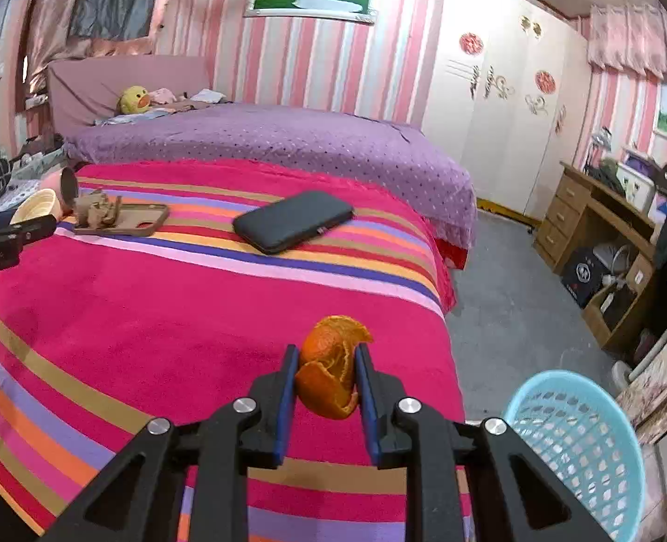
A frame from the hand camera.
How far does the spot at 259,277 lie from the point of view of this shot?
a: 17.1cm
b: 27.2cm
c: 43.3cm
b
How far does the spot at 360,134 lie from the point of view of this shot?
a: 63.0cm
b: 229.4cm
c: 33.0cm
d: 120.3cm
d
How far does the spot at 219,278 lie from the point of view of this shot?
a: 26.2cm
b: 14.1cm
a
